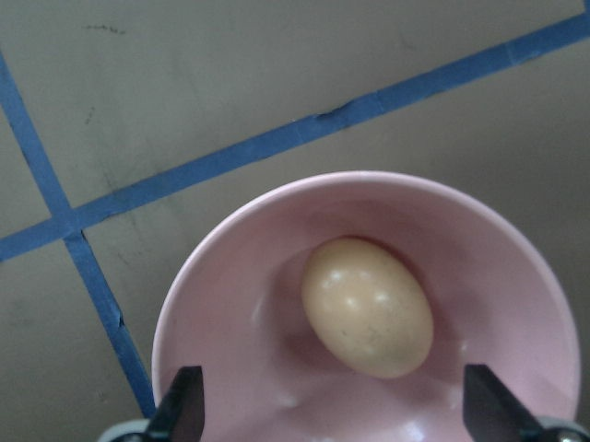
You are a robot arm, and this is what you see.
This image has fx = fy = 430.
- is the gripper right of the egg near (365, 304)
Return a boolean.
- false
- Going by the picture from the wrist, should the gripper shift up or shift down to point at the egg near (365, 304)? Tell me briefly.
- In image space, the end effector points at the egg near (365, 304) after moving up.
